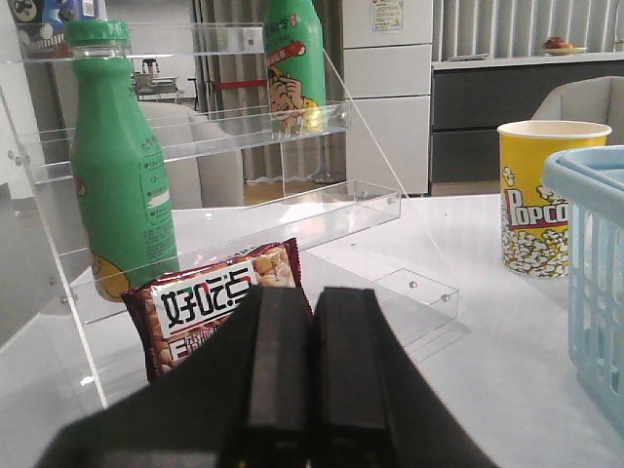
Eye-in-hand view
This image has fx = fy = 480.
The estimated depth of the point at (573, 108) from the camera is 1.60 meters.
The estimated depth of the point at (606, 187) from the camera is 0.30 meters.
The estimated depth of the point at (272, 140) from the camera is 0.51 meters.
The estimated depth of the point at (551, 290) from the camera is 0.56 meters.
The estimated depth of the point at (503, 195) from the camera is 0.59 meters.
